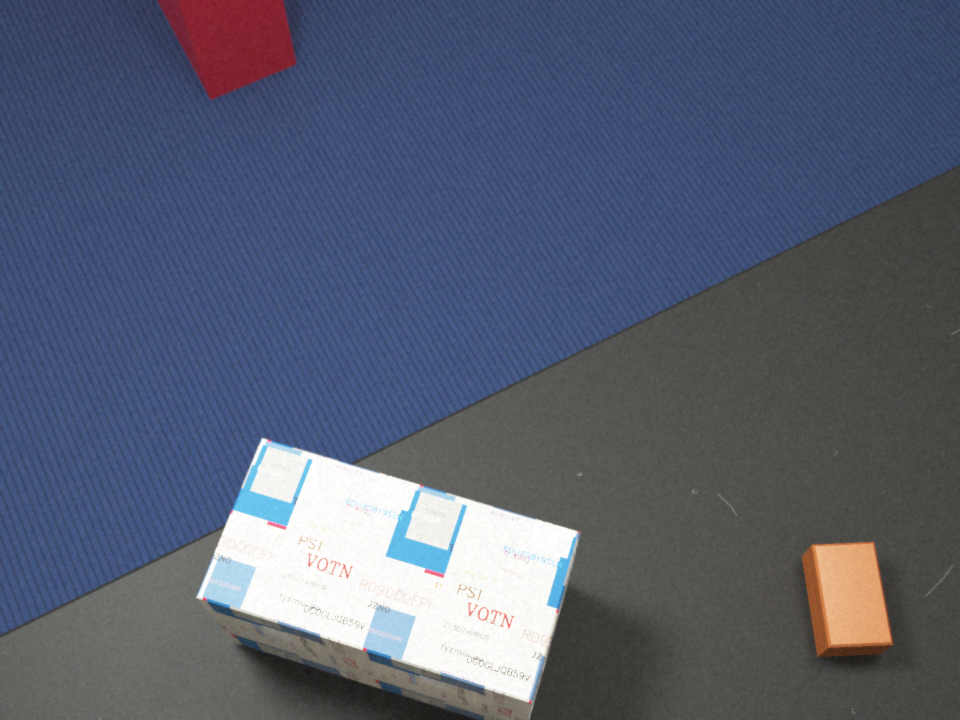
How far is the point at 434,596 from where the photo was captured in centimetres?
44.7

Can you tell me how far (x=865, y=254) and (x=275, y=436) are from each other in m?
0.91

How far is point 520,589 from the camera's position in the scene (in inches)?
17.64

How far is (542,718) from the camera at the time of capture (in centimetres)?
50.3

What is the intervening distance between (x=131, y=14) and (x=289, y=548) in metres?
1.37

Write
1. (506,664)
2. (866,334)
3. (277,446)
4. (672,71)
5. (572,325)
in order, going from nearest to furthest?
(506,664) < (277,446) < (866,334) < (572,325) < (672,71)

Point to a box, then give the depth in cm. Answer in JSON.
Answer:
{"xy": [390, 583], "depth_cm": 44.9}

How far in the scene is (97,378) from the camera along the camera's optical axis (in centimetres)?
142.4

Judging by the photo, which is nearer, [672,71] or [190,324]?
[190,324]

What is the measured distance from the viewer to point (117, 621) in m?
0.52

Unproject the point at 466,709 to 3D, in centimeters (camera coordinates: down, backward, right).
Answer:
(13.8, -48.7, -0.5)

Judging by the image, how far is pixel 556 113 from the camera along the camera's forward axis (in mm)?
1580

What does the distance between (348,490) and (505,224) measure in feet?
3.51

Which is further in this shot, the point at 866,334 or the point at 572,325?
the point at 572,325

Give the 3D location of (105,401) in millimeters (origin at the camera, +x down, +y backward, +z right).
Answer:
(47, -1411, -428)

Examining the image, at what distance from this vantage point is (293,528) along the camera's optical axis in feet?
1.50

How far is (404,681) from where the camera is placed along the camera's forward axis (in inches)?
18.61

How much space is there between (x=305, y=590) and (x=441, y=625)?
2.01 inches
